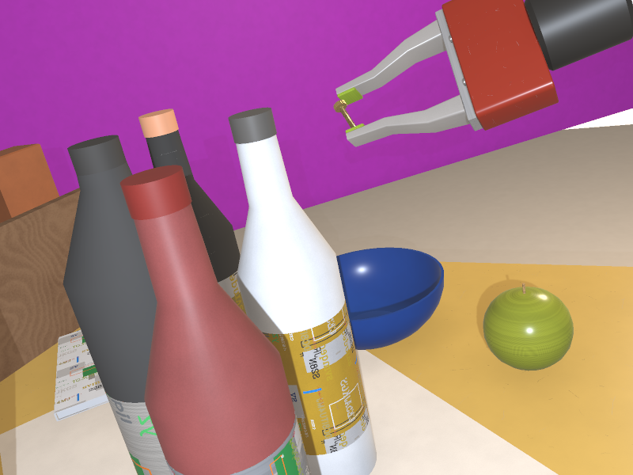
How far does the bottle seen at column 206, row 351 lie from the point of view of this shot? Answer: 29.6 cm
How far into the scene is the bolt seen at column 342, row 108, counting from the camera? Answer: 43.8 cm
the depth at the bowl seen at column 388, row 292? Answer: 74.5 cm
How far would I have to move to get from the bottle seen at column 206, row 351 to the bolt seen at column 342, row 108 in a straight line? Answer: 21.9 cm
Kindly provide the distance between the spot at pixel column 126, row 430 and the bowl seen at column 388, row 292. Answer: 41.6 cm
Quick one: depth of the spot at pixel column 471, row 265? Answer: 80.2 cm
